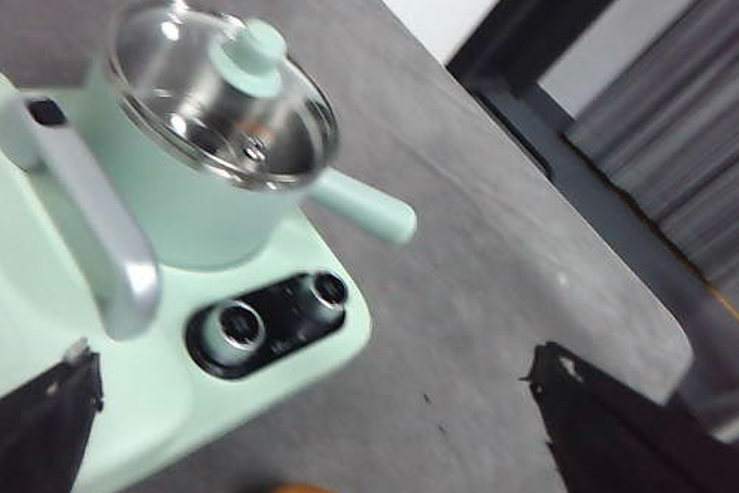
range to the pot at column 215, row 180 from gripper tips: 25.5 centimeters.
approach-axis distance from fingertips to the lid at column 206, row 81: 33.1 centimeters.
fingertip-to-lid at column 206, row 81 lateral offset: 7.3 centimeters to the left.
